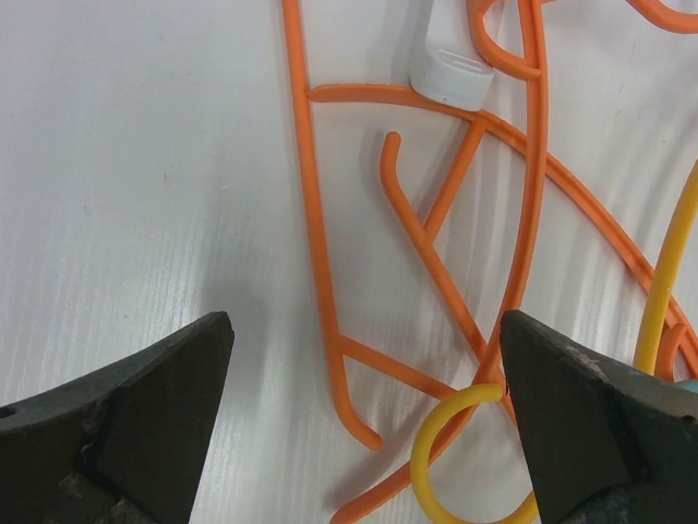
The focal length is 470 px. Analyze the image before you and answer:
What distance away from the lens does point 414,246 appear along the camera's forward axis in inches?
7.72

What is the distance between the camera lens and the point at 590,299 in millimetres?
205

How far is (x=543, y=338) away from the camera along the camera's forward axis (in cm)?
11.3

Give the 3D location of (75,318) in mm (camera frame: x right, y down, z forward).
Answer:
(-103, 21, 183)

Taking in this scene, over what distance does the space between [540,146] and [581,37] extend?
78 millimetres

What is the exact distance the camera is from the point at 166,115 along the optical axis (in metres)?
0.188

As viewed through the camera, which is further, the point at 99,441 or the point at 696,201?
the point at 696,201

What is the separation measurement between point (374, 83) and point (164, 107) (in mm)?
84

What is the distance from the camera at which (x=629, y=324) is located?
20.7cm

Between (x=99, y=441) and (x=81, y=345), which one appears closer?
(x=99, y=441)

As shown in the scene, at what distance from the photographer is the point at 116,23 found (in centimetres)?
18.6

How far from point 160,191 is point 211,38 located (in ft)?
0.211

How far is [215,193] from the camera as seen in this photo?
0.620 ft

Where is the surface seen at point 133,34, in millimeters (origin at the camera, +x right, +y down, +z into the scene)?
(-84, -89, 187)

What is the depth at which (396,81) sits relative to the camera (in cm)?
19.7

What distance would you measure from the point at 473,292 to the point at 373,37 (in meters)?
0.115

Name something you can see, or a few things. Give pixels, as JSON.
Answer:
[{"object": "orange hanger", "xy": [313, 218]}]

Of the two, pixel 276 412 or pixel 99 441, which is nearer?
pixel 99 441
